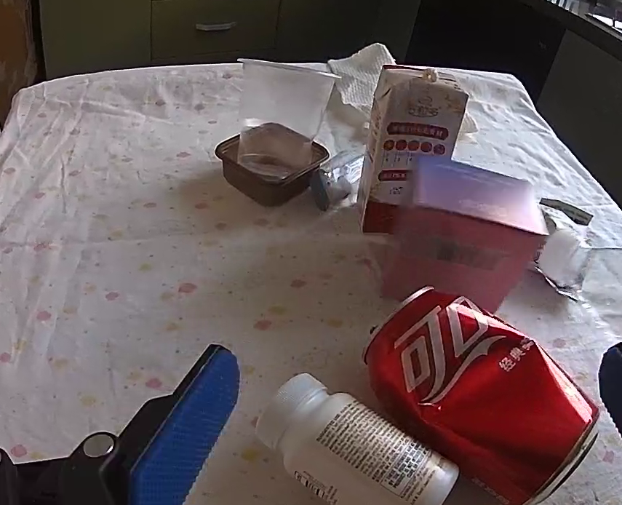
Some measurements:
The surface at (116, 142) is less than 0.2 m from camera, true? No.
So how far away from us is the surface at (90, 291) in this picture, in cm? 26.1 cm.
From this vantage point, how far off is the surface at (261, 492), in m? 0.191 m.
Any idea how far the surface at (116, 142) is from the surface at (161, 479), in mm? 355 mm.
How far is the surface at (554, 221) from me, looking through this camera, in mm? 298 mm.
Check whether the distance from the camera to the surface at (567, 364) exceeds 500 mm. No.
